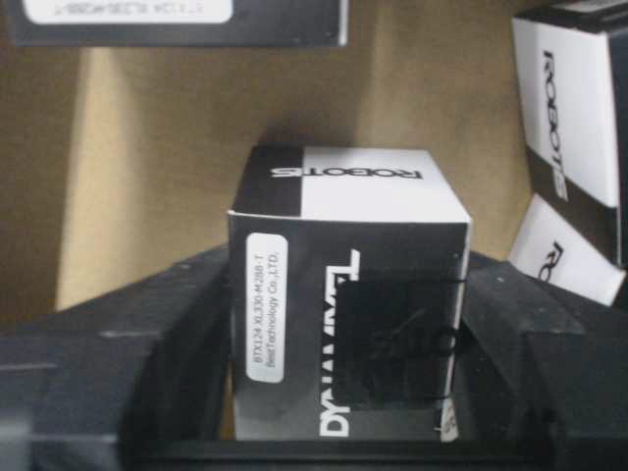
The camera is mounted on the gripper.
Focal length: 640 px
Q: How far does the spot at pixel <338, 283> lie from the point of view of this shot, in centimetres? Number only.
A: 12.4
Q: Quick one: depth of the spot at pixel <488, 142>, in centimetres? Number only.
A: 17.1
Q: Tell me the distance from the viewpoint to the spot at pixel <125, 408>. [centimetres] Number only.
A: 7.8
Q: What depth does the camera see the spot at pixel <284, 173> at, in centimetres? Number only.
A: 14.5
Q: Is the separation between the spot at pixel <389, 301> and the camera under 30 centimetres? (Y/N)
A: Y.
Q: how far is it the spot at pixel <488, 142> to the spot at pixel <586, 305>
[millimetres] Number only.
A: 74
